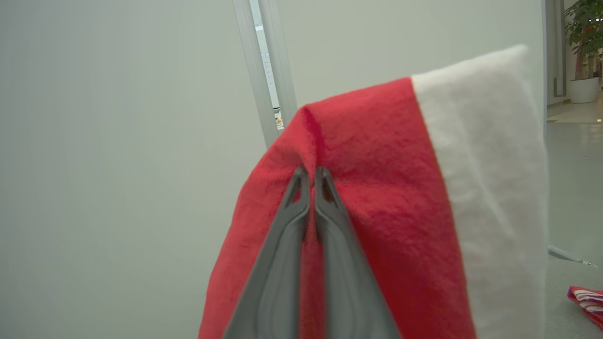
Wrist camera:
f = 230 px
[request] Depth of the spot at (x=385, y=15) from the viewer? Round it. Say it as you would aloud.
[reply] Forty-six centimetres.
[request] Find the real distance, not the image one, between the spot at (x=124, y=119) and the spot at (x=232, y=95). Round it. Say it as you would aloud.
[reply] Nineteen centimetres.
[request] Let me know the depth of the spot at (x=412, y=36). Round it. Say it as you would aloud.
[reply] Forty-nine centimetres.
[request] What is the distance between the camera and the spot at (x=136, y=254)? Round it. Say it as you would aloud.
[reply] Forty-three centimetres.
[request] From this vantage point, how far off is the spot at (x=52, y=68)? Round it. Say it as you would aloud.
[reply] Thirty-five centimetres.
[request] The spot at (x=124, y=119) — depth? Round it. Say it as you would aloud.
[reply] Thirty-nine centimetres.
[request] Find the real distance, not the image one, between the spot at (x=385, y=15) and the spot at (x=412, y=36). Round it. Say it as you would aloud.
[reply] Eight centimetres.
